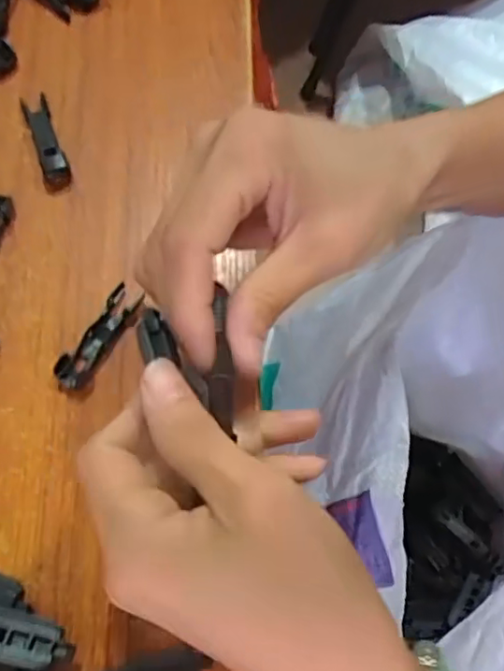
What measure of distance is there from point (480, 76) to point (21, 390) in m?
0.829

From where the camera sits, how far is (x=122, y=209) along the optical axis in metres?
0.301

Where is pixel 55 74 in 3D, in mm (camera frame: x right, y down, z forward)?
(-108, -141, 326)

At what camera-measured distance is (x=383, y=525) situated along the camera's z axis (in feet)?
1.018

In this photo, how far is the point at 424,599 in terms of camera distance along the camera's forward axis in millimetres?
471

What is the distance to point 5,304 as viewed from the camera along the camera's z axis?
0.279 meters

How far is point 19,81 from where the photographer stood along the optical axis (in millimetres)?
322

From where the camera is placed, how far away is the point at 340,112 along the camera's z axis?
3.432 feet

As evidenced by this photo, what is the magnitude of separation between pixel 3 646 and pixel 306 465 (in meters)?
0.135

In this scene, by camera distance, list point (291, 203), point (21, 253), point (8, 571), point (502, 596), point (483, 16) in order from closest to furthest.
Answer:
point (291, 203) → point (8, 571) → point (21, 253) → point (502, 596) → point (483, 16)

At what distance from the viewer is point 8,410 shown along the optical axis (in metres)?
0.259

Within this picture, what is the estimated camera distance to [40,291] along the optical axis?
28.4 cm

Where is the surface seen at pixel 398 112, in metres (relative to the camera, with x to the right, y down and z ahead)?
(0.234, -0.355, 0.990)

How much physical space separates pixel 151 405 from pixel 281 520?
0.052m

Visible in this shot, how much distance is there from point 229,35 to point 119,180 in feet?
0.363

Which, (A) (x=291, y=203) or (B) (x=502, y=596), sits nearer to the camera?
(A) (x=291, y=203)

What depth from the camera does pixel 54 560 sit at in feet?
0.781

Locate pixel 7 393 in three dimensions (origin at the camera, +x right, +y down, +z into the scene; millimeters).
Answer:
(-113, 27, 262)

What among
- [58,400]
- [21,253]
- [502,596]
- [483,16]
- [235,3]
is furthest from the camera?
[483,16]

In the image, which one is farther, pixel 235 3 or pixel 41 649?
pixel 235 3

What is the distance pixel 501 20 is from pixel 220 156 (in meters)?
0.903

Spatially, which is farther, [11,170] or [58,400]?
[11,170]

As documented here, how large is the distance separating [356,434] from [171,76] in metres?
0.225
